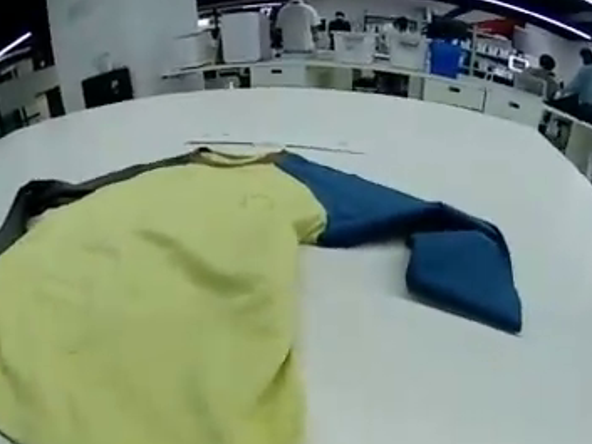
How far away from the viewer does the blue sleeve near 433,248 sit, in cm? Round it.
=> 25 cm
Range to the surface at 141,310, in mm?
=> 216 mm
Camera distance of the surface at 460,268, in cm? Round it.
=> 24 cm
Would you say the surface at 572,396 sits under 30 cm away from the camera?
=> Yes
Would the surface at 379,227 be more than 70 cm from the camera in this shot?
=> No
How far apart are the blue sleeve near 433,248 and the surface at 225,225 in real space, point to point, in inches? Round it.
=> 7 in
